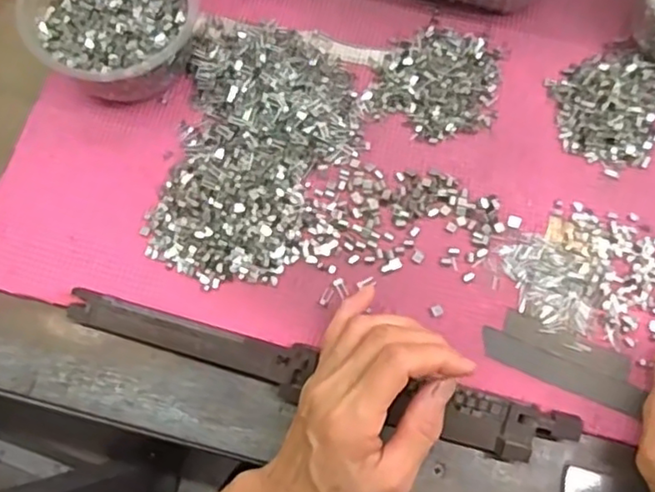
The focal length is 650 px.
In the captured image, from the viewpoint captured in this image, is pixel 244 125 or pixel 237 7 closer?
pixel 244 125

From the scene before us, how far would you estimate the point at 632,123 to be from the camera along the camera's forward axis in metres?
0.444

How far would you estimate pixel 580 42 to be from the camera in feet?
1.580

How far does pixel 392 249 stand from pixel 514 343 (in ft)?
0.315

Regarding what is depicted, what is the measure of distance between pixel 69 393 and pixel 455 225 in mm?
267

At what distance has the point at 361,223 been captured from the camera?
1.408ft

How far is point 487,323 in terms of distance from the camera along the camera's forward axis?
408 mm

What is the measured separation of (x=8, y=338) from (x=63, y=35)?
0.650 feet

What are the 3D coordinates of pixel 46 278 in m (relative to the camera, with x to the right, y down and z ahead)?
(-0.179, 0.020, 0.414)

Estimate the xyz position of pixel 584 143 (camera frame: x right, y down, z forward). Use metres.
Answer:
(0.176, -0.070, 0.446)

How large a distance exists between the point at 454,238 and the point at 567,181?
0.297 feet

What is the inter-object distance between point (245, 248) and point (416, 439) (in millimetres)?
162

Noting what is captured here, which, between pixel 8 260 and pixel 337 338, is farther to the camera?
pixel 8 260

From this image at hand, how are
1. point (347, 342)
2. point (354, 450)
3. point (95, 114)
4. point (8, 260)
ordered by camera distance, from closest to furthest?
point (354, 450) < point (347, 342) < point (8, 260) < point (95, 114)

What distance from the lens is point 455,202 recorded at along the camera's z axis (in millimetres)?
434

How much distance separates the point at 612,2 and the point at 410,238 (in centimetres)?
24.7

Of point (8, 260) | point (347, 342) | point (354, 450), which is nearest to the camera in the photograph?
point (354, 450)

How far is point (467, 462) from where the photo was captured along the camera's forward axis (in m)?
0.391

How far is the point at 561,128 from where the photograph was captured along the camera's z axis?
0.453 m

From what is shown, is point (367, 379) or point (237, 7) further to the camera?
point (237, 7)

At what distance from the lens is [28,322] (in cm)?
41.9

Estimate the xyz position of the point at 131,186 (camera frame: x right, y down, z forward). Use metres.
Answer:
(-0.132, -0.040, 0.437)

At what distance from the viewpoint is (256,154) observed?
439 mm
